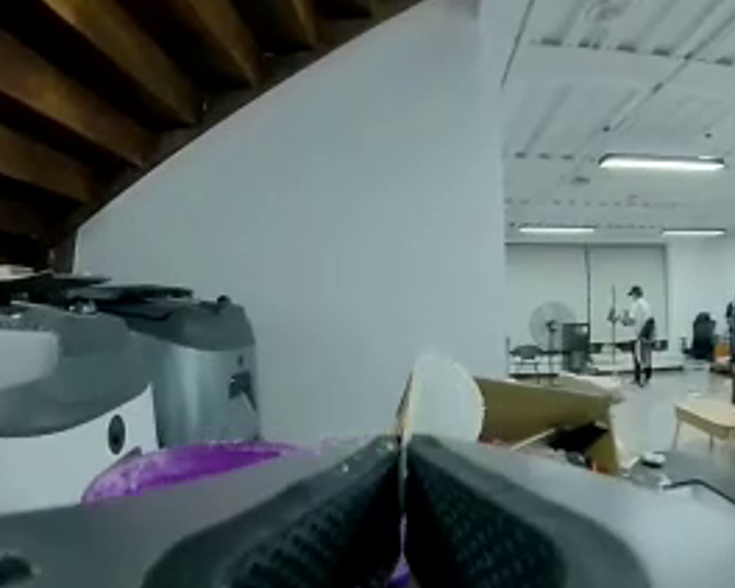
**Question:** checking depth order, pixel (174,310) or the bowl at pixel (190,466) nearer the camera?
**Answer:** bowl at pixel (190,466)

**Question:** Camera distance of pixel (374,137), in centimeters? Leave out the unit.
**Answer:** 154

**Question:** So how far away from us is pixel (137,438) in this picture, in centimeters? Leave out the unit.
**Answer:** 61

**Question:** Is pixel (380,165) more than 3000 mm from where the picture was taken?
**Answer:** No.

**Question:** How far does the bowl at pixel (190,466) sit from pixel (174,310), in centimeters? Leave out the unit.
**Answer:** 87

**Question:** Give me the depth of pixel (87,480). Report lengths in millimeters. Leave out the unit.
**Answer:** 464

